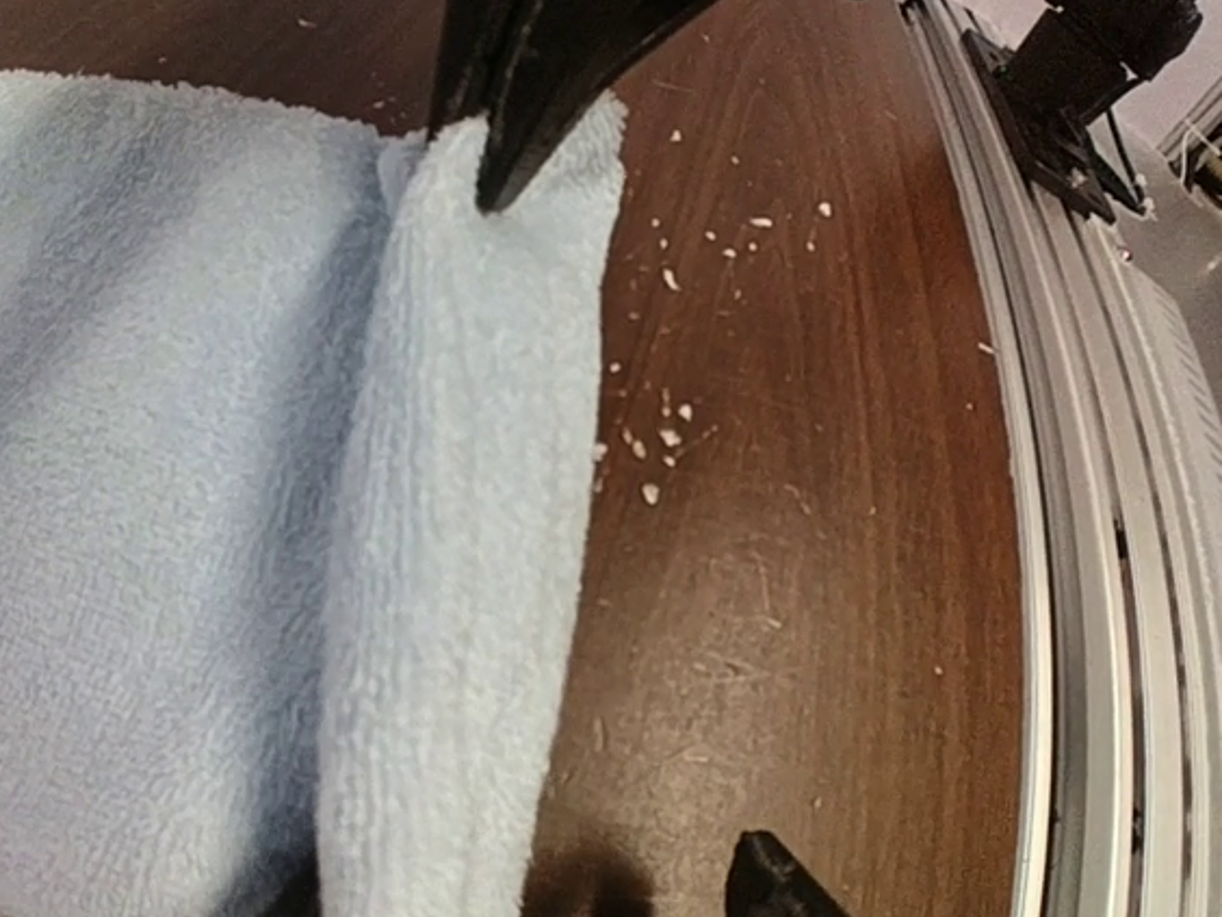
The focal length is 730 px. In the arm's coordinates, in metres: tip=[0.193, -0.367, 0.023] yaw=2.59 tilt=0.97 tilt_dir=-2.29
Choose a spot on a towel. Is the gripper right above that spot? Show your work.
Towel: pixel (217, 417)
Spot straight below the gripper: (533, 871)
Offset right in the picture ≈ -0.059 m
Offset up in the picture ≈ 0.067 m
Picture right, in the arm's axes = (cos(yaw), sin(yaw)) = (cos(2.59), sin(2.59)) = (-0.852, 0.524)
Picture up, in the arm's axes = (-sin(yaw), cos(yaw)) = (-0.524, -0.852)
Move = offset right · picture right + offset up · picture up = -0.059 · (-0.852, 0.524) + 0.067 · (-0.524, -0.852) = (0.015, -0.088) m
Target = tip + move = (0.193, -0.367) + (0.015, -0.088) = (0.208, -0.455) m
Length of the move = √(0.015² + (-0.088)²) = 0.089 m
Lined up (within 0.02 m)? 0.089 ≥ 0.02, so no
